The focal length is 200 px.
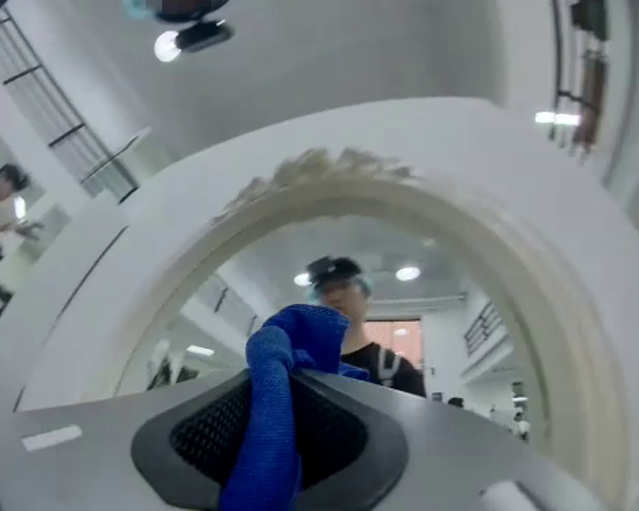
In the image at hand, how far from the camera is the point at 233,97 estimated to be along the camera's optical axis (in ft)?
11.11

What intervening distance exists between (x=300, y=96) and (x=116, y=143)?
3.57m

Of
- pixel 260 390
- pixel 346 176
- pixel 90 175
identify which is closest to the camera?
pixel 260 390

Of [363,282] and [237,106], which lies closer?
[363,282]

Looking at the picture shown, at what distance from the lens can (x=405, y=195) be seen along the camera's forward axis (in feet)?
0.77

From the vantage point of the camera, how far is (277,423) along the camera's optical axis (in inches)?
2.81

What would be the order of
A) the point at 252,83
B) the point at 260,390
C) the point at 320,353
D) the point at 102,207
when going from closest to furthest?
the point at 260,390 < the point at 320,353 < the point at 102,207 < the point at 252,83

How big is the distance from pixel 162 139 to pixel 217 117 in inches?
50.51

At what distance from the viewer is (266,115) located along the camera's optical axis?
3.73 m

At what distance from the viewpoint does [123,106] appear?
7.428 feet

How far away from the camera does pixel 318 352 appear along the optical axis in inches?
4.22

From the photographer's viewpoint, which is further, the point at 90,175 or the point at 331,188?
the point at 90,175

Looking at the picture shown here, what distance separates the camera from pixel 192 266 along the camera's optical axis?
294mm

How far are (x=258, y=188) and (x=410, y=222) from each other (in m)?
0.23

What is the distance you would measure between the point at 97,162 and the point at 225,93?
110.19 inches

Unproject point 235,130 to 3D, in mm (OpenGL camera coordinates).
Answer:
(-1746, 2821, -3910)

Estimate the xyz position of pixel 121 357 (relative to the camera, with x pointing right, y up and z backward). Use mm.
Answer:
(-280, -151, -192)

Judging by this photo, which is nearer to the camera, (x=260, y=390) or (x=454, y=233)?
(x=260, y=390)

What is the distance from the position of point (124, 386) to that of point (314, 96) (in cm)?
461.9

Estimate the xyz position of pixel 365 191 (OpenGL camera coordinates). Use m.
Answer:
(0.063, 0.084, -0.273)

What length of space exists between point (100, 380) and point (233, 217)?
1.091ft

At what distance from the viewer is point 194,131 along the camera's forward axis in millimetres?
3562

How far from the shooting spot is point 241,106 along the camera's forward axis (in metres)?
3.56
